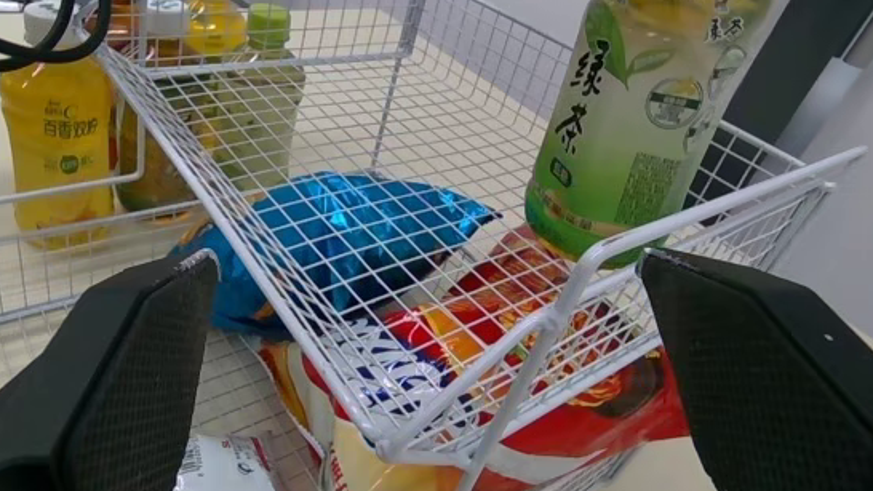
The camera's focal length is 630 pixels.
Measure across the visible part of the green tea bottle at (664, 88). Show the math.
True size ≈ 5.3 cm
Edge pixels: (574, 49), (721, 113)
Apparent size = √((721 - 574)² + (113 - 49)²) = 160 px
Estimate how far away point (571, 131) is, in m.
0.227
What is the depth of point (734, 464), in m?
0.078
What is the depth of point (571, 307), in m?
0.133
